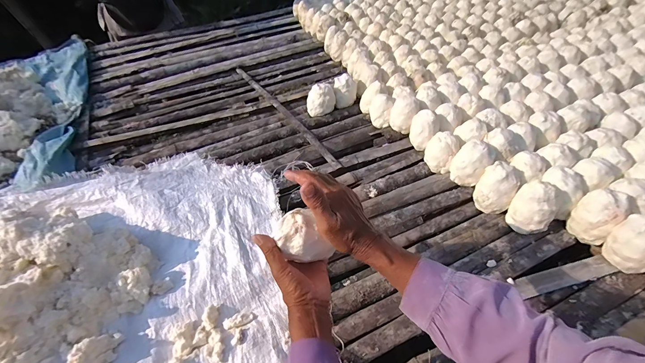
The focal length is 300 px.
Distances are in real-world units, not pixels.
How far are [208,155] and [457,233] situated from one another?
0.693m

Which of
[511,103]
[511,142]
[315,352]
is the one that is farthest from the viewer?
[511,103]

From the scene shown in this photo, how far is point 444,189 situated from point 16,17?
277.9 cm

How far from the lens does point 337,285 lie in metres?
0.604

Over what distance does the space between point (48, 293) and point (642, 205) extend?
1113 mm

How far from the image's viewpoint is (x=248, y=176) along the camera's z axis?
77.5cm

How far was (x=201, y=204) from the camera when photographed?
717mm

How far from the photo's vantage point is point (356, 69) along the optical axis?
1018mm

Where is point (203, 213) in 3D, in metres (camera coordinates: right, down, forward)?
(-0.282, 0.076, 0.702)

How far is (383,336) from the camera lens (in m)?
0.524

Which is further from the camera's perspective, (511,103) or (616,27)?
(616,27)

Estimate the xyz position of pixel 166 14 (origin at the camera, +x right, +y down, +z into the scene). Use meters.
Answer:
(-0.752, -0.806, 1.426)

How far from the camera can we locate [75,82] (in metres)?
1.089

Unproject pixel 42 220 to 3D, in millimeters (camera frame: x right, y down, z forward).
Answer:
(-545, 75, 575)

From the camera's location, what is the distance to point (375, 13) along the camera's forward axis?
1.224m

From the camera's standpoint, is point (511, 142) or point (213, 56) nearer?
point (511, 142)

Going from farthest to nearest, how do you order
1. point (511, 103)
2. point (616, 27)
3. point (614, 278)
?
1. point (616, 27)
2. point (511, 103)
3. point (614, 278)

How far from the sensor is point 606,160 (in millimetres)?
627

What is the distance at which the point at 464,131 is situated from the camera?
0.734 metres

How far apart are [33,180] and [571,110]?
1360 millimetres

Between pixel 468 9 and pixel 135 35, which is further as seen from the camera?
pixel 135 35

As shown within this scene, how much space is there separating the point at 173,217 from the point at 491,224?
2.367 ft

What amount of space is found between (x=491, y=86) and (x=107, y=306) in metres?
1.060
